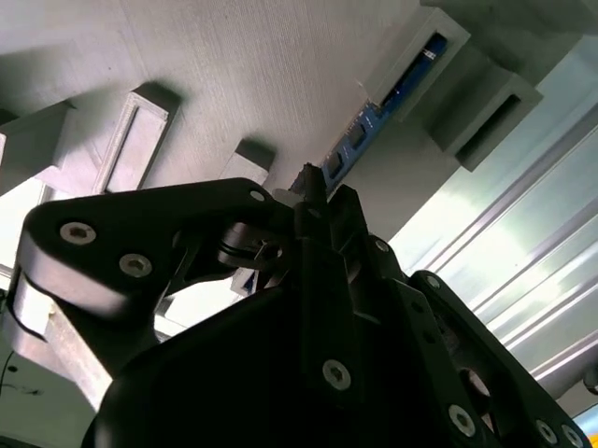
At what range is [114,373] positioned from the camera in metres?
0.065

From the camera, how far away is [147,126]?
15.5 cm

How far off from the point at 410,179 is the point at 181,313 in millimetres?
162

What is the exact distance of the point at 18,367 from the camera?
152.5 cm

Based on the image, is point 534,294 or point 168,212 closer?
point 168,212

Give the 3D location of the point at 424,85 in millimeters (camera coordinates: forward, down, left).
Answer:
(128, -47, -44)

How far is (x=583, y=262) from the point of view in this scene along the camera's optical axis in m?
0.200

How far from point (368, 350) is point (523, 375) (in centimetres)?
4.5

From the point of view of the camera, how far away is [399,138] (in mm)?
163

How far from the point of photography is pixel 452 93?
15.1 cm

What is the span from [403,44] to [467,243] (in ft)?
0.372

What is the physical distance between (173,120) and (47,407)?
2.054 meters

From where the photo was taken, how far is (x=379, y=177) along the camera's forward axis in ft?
0.569

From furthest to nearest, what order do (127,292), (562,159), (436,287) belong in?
(562,159) > (436,287) > (127,292)

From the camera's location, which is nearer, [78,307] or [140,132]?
[78,307]

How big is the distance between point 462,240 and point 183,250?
0.504 ft

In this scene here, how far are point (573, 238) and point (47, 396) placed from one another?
204.7cm

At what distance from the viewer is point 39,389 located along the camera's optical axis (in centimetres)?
159.5

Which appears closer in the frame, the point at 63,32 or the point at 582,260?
the point at 63,32

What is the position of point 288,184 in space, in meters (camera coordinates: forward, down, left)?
(0.177, -0.017, 0.005)

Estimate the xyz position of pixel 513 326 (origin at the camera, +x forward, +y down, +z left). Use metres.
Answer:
(0.227, 0.065, -0.133)

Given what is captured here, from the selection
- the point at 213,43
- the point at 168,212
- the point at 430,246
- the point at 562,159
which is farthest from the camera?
the point at 430,246

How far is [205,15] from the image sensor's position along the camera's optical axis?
140 mm
